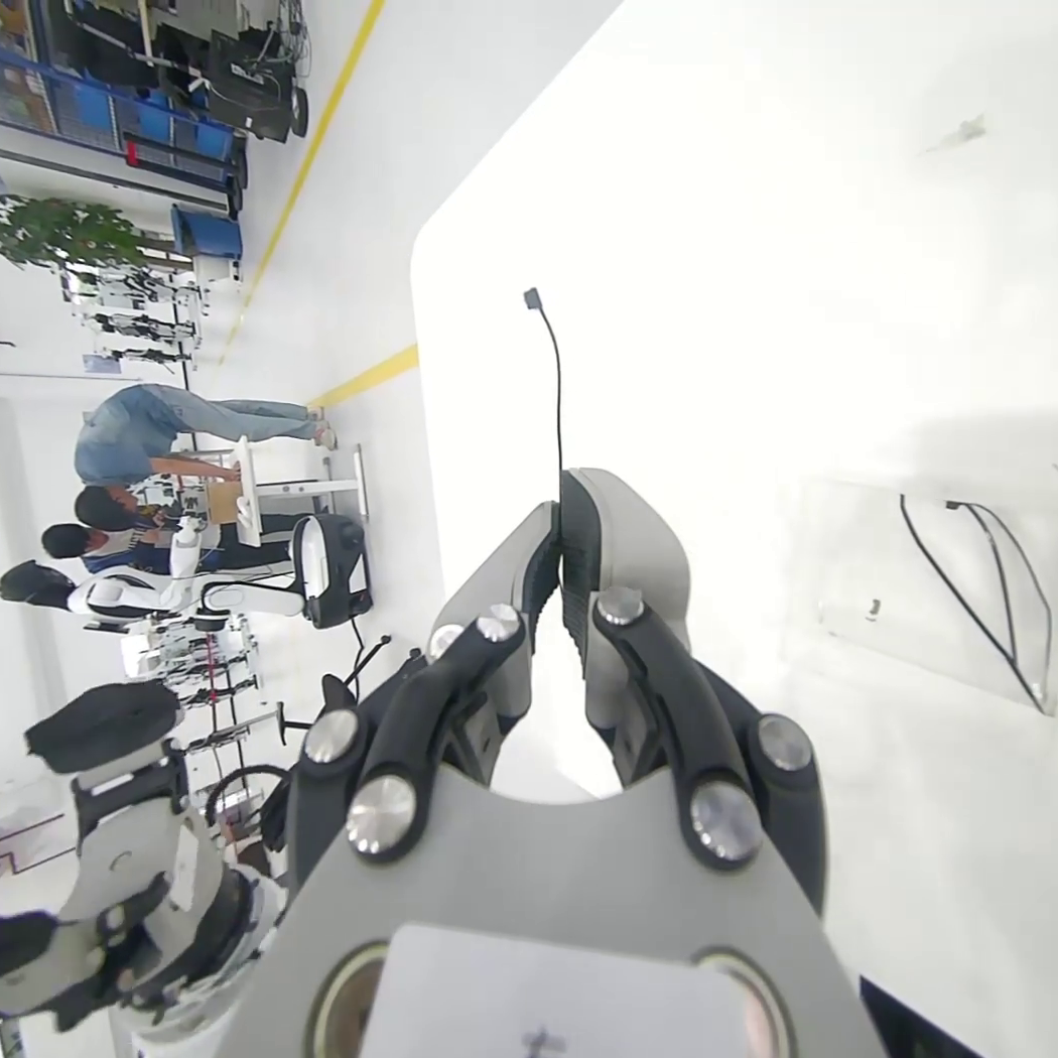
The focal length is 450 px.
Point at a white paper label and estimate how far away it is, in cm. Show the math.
Position in the image: (458, 996)
Endpoints: (377, 994), (742, 994)
Size in pixels = 742 - 377 = 365 px
True size ≈ 3.5 cm
Distance = focal length × true size / size in pixels = 450 × 3.5 / 365 = 4.3 cm
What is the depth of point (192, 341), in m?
4.89
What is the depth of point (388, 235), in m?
2.08
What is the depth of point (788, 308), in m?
0.23
